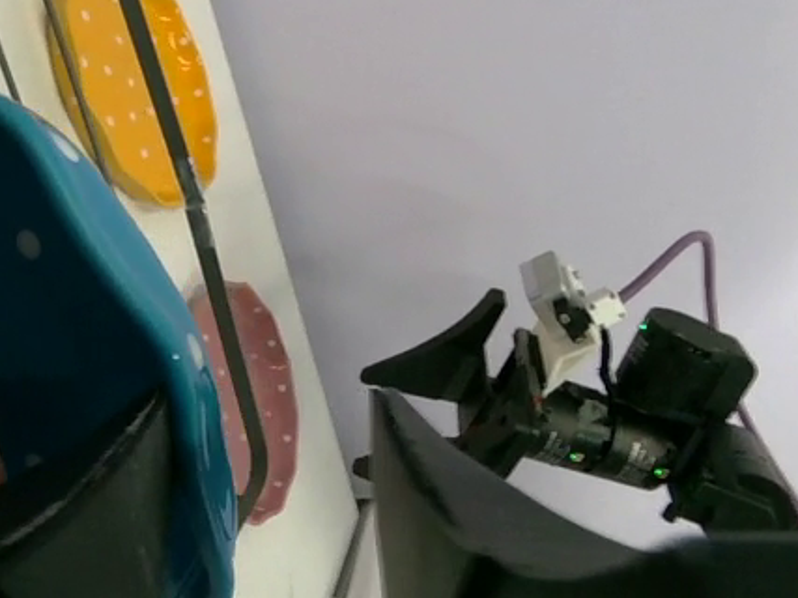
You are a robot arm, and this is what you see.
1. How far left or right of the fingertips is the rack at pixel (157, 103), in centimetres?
left 6.3 centimetres
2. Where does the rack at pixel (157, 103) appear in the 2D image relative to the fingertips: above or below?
above
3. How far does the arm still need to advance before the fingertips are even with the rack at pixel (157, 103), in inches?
7.9 inches
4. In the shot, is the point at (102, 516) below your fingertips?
yes
